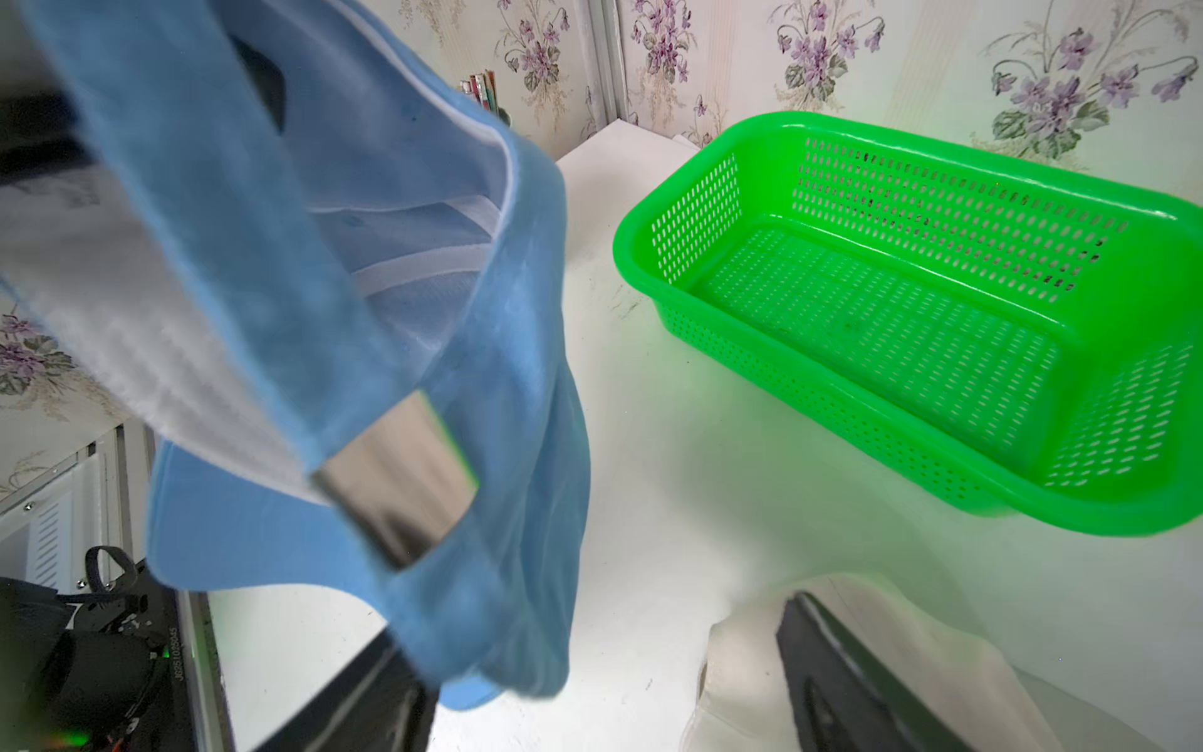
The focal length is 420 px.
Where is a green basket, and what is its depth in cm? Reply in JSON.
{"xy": [958, 299], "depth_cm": 38.2}
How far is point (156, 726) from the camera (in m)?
0.30
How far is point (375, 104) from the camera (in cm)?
10.4
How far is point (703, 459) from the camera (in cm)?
34.6
